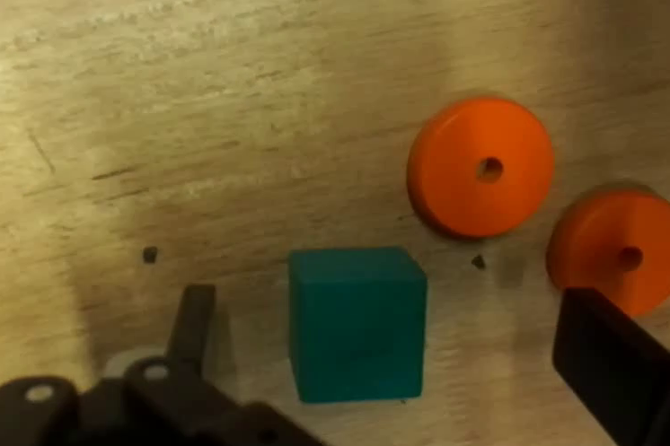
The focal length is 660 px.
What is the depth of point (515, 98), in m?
0.175
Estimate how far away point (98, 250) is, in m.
0.176
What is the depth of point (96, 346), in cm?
18.3
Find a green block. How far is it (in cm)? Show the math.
Position in the image: (357, 289)
Edges: (357, 249), (357, 399)
Apparent size = 399 - 249 = 150 px
Real size ≈ 3.8 cm
Distance from the camera = focal length × real size / apparent size = 660 × 3.8 / 150 = 16.7 cm
